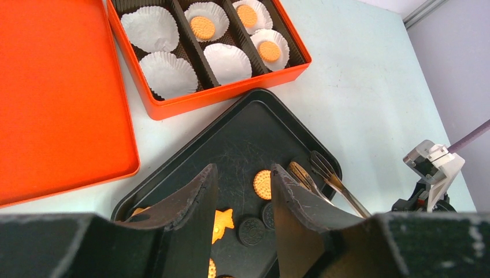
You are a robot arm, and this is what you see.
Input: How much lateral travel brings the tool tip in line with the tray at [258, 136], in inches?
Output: Right 0.9 in
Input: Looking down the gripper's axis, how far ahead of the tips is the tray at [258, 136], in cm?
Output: 20.9 cm
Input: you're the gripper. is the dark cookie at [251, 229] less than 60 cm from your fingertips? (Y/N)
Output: Y
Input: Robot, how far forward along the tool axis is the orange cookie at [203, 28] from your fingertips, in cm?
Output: 37.2 cm
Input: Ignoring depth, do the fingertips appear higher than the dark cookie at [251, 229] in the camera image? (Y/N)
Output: Y
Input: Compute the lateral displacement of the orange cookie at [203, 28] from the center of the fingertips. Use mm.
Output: Left 78 mm
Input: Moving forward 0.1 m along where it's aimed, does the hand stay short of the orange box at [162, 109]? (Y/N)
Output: Y
